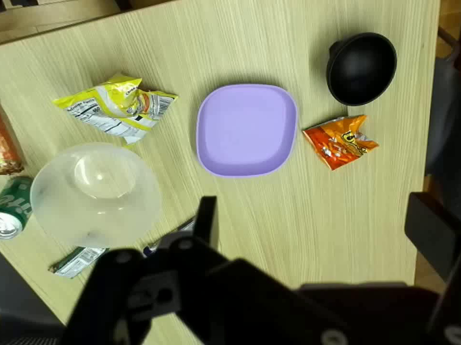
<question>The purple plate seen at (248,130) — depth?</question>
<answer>The purple plate seen at (248,130) sits about 66.2 centimeters away.</answer>
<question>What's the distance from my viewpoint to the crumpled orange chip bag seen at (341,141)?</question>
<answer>66.0 centimeters from the camera.</answer>
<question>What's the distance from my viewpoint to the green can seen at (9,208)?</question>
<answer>Looks like 55.6 centimeters.</answer>
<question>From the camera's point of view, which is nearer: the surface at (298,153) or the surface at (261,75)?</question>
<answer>Going with the surface at (261,75).</answer>
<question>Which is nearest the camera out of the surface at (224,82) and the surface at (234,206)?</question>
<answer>It's the surface at (224,82).</answer>
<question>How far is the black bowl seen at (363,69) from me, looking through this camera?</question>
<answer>I'd say 61.7 centimeters.</answer>
